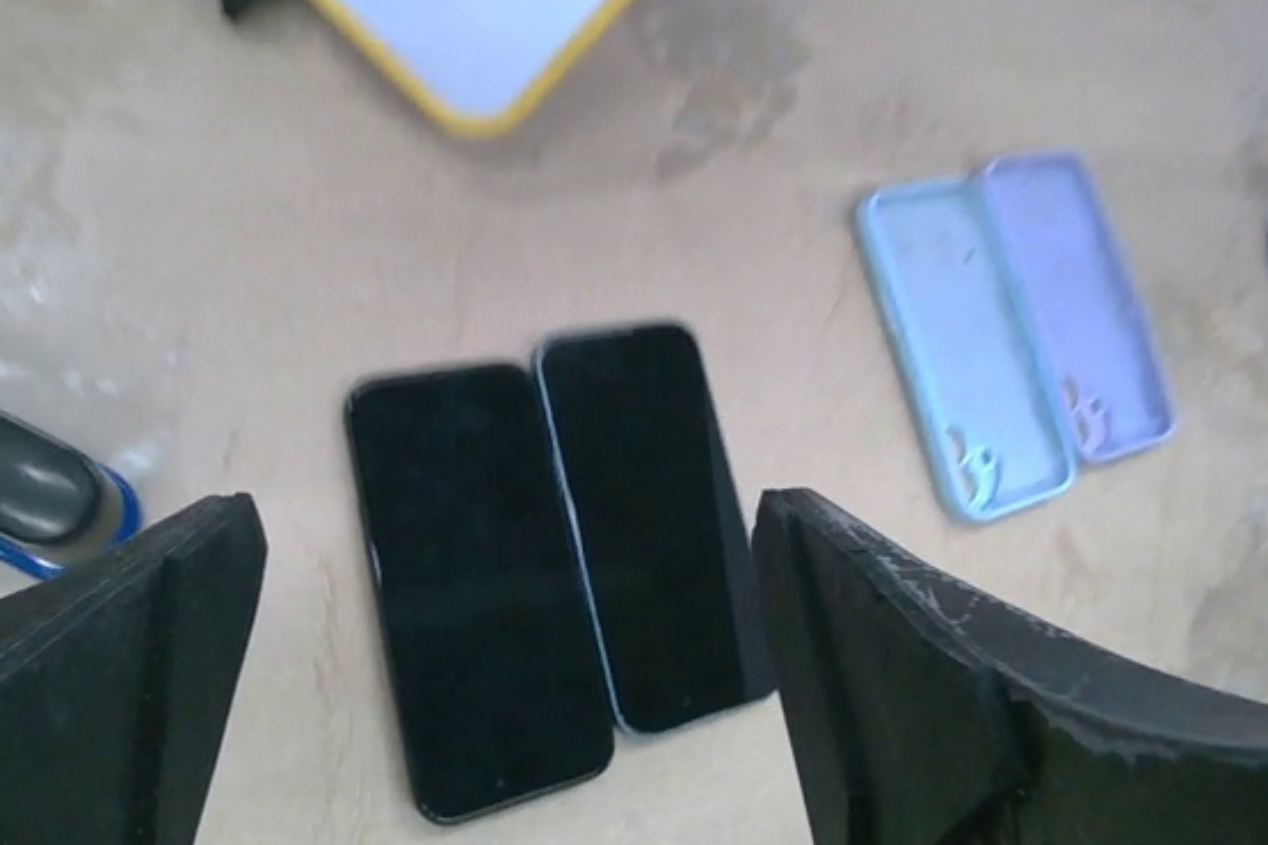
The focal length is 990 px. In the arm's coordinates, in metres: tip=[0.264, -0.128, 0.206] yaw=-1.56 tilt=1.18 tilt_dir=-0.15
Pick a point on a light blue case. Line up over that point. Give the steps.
Light blue case: at (994, 439)
Where the gripper would land: (321, 593)
Error right in the picture ≈ 0.291 m
Error up in the picture ≈ 0.075 m
Picture right, in the arm's axes = (cos(yaw), sin(yaw)) = (cos(-1.56), sin(-1.56)) = (0.011, -1.000)
Picture up, in the arm's axes = (-sin(yaw), cos(yaw)) = (1.000, 0.011)
Move = error right × picture right + error up × picture up = 0.291 × (0.011, -1.000) + 0.075 × (1.000, 0.011) = (0.078, -0.290) m
New position = tip + move = (0.264, -0.128) + (0.078, -0.290) = (0.342, -0.418) m
Distance to move = √(0.078² + (-0.290)²) = 0.300 m
Lined up before moving (within 0.02 m)? 0.300 ≥ 0.02, so no
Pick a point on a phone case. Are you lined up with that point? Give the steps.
Phone case: at (1042, 197)
Where the gripper would land: (321, 593)
Error right in the picture ≈ 0.340 m
Error up in the picture ≈ 0.201 m
Picture right, in the arm's axes = (cos(yaw), sin(yaw)) = (cos(-1.56), sin(-1.56)) = (0.011, -1.000)
Picture up, in the arm's axes = (-sin(yaw), cos(yaw)) = (1.000, 0.011)
Move = error right × picture right + error up × picture up = 0.340 × (0.011, -1.000) + 0.201 × (1.000, 0.011) = (0.205, -0.338) m
New position = tip + move = (0.264, -0.128) + (0.205, -0.338) = (0.469, -0.466) m
Distance to move = √(0.205² + (-0.338)²) = 0.395 m
Lined up (within 0.02 m)? 0.395 ≥ 0.02, so no
